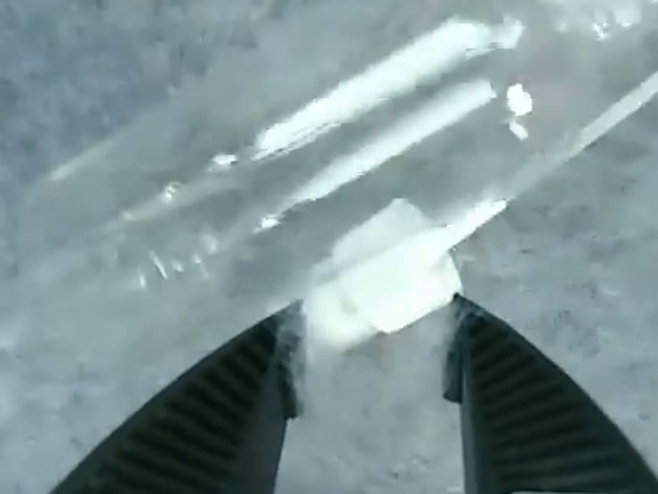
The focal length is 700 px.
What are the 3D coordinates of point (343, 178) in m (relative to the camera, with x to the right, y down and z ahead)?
(0.003, -0.014, 0.148)

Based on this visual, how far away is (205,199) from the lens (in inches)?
5.95

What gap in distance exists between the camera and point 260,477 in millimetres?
106

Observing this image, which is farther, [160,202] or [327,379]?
[327,379]

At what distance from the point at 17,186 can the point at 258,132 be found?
0.176ft

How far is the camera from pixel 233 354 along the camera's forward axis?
0.119m

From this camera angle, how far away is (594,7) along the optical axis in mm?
129

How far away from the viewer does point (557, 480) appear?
3.43 inches

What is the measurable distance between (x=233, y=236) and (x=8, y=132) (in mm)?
51

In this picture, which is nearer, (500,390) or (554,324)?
(500,390)

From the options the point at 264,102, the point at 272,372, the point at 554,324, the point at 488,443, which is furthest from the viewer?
the point at 554,324

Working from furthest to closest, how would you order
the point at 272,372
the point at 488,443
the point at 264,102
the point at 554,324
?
the point at 554,324
the point at 264,102
the point at 272,372
the point at 488,443

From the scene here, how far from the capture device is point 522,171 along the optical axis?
5.71 inches

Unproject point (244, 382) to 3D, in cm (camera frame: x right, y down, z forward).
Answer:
(-1.3, 2.1, 11.3)

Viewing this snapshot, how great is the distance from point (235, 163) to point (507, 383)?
7.2cm

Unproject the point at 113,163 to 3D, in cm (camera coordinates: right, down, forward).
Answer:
(-4.5, -1.8, 14.8)

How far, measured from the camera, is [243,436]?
100 mm

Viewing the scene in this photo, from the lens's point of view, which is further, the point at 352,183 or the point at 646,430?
the point at 646,430

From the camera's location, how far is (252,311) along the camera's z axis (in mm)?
165

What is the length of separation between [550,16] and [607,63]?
15mm

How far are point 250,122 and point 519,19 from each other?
0.056m

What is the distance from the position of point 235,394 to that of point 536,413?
0.045m

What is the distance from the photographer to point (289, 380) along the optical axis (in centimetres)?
12.1
